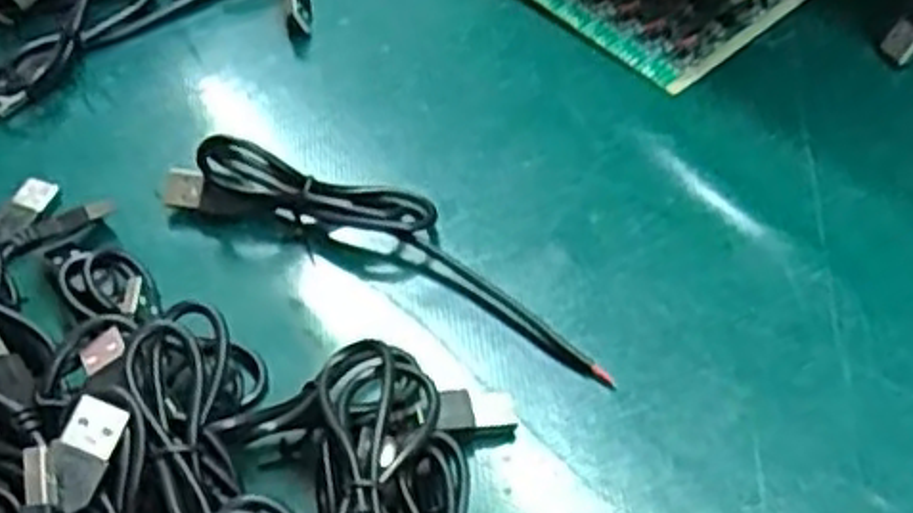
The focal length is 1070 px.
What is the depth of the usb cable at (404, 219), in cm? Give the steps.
Edge pixels: (164, 191), (610, 377)
Actual span ~ 15.1 cm
Span in the image = sqrt((610 - 164)**2 + (377 - 191)**2) = 483 px
Depth = focal length * actual span / span in the image = 1070 * 15.1 / 483 = 33.5 cm
